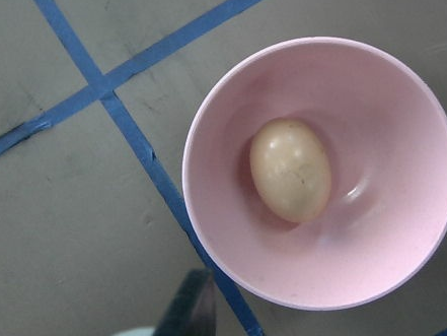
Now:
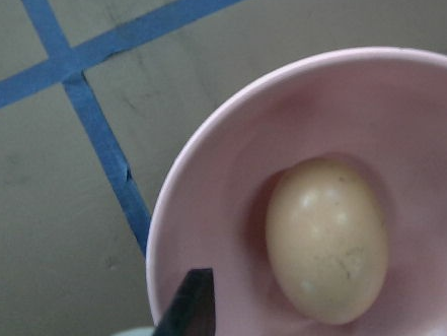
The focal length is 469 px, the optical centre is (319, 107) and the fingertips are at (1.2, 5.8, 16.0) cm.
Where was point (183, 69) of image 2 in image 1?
[182, 78]
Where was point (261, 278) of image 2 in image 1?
[254, 207]
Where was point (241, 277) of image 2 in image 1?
[241, 208]
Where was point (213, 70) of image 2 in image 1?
[202, 75]
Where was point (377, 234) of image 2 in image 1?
[320, 157]
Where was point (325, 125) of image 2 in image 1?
[279, 97]
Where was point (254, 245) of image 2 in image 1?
[246, 184]
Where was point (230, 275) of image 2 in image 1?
[233, 208]
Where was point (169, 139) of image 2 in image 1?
[178, 127]
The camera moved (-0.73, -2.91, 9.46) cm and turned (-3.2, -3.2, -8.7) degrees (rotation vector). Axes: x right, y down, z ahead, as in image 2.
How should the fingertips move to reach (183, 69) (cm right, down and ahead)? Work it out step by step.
In image 1: (182, 78)
Lens distortion: small
Without the rotation = (182, 78) rotated by (3.2, 3.2, 8.7) degrees = (217, 34)
Disparity in y = 34 - 69 = -35 px
Pixels from centre = 34 - 107 = -73 px
Depth = (focal length * move down - pixels from centre * move ahead) / disparity = (469 * (-2.91) - (-73) * 9.46) / (-35) = (-1364.79 - (-690.58)) / (-35) = -674.21 / (-35) = 19.3 cm
Right of the camera = (x - centre x) * depth / focal length = (183 - 319) * 19.3 / 469 = -5.6 cm
Down from the camera = (y - centre y) * depth / focal length = (69 - 107) * 19.3 / 469 = -1.6 cm
Offset = (right, down, depth) - fingertips = (-5.6, -1.6, 19.3) - (1.2, 5.8, 16.0) = (-6.8, -7.4, 3.3) cm
Would the fingertips close on that exact spot? no
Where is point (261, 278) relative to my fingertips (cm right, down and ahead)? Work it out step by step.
In image 1: (254, 207)
Lens distortion: small
Without the rotation = (254, 207) rotated by (3.2, 3.2, 8.7) degrees = (269, 171)
Disparity in y = 171 - 278 = -107 px
Pixels from centre = 171 - 107 = 64 px
Depth = (focal length * move down - pixels from centre * move ahead) / disparity = (469 * (-2.91) - 64 * 9.46) / (-107) = (-1364.79 - 605.44) / (-107) = -1970.23 / (-107) = 18.4 cm
Right of the camera = (x - centre x) * depth / focal length = (261 - 319) * 18.4 / 469 = -2.3 cm
Down from the camera = (y - centre y) * depth / focal length = (278 - 107) * 18.4 / 469 = 6.7 cm
Offset = (right, down, depth) - fingertips = (-2.3, 6.7, 18.4) - (1.2, 5.8, 16.0) = (-3.5, 0.9, 2.4) cm
Would the fingertips close on that exact spot? no
